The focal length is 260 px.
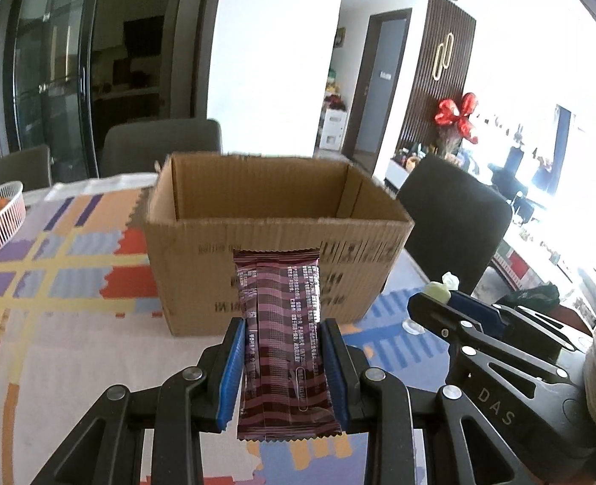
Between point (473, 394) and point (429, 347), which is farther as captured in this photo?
point (429, 347)

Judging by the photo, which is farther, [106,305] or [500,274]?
[500,274]

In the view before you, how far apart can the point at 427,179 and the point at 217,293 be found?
749 millimetres

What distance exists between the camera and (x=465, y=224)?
62.8 cm

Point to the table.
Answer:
[52, 353]

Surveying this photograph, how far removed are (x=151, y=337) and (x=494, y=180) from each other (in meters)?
4.026

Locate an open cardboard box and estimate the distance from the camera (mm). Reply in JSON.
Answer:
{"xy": [277, 242], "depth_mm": 196}

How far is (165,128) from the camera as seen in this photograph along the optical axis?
629 mm

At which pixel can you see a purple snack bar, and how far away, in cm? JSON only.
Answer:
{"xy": [284, 344], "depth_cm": 11.1}

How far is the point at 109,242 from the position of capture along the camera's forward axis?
345 millimetres

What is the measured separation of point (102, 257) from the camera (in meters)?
0.315

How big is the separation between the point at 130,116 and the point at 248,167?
3244 millimetres

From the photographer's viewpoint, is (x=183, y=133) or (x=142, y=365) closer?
(x=142, y=365)

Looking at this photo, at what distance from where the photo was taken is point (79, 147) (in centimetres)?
109.6

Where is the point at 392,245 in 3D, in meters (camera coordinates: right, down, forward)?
(0.087, 0.002, 0.230)

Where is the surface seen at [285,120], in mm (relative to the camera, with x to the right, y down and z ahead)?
(-62, -650, 1288)

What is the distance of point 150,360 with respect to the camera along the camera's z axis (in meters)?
0.218

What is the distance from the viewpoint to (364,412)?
6.4 cm

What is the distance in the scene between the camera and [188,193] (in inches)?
11.70

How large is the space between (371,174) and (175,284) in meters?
2.955
